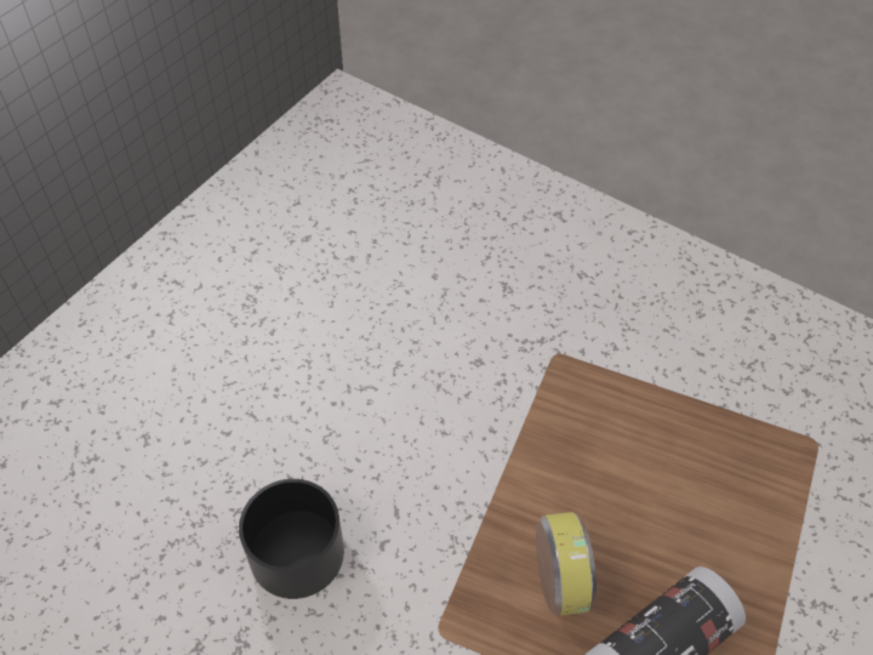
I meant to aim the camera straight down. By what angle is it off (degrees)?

37 deg

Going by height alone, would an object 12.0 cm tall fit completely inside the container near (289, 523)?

nope

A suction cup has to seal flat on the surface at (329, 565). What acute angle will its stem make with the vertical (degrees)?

90 deg

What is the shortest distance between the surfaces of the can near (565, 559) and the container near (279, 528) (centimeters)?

17.4 cm

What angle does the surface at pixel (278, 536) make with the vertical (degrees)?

90 deg

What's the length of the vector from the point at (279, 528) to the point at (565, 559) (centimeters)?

27.1 cm

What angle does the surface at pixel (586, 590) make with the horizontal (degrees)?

56 deg

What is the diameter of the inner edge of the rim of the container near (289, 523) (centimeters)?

8.1 cm

